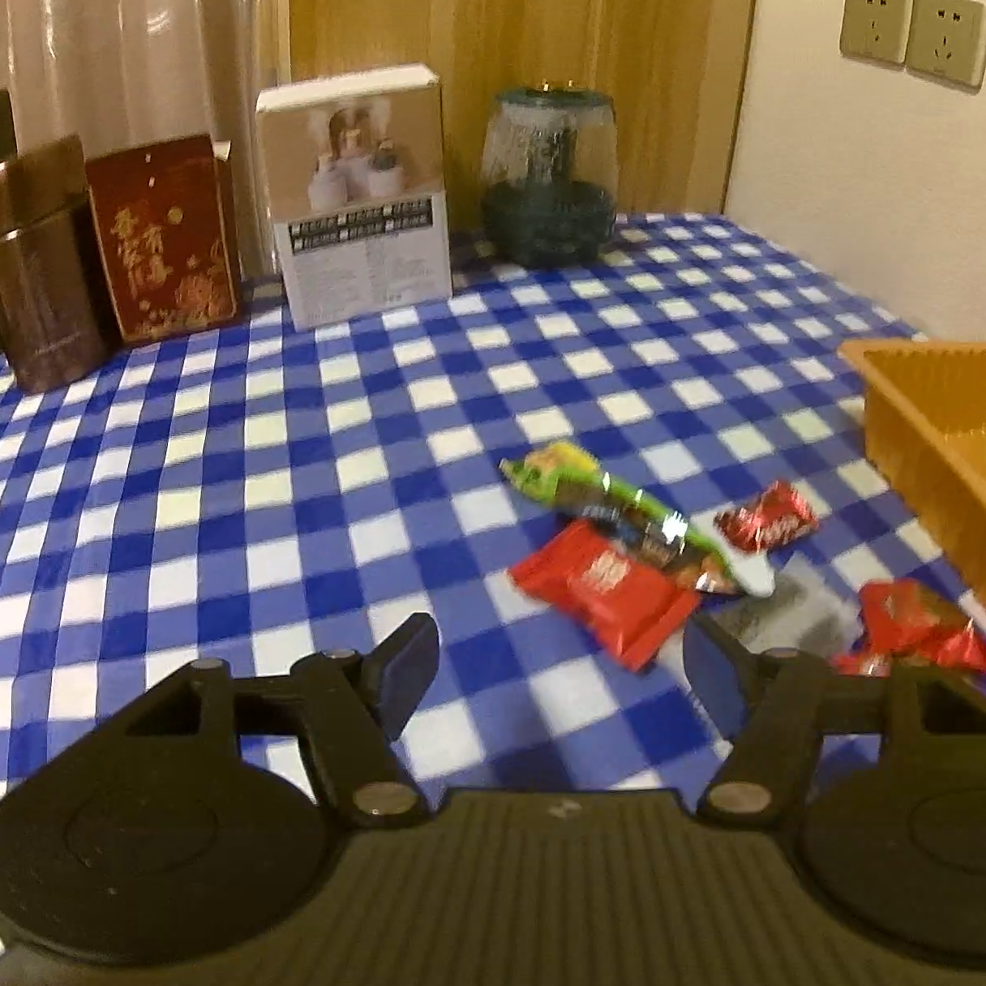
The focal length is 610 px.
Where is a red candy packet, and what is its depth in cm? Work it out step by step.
Pixel: (617, 596)
Edges: (545, 545), (668, 635)
Size in pixels = sqrt((668 - 545)^2 + (635 - 545)^2) = 152 px
Actual size ≈ 6.5 cm
Distance = focal length * actual size / size in pixels = 610 * 6.5 / 152 = 26.1 cm
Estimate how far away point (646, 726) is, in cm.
22.0
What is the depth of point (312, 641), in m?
0.239
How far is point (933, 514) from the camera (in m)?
0.295
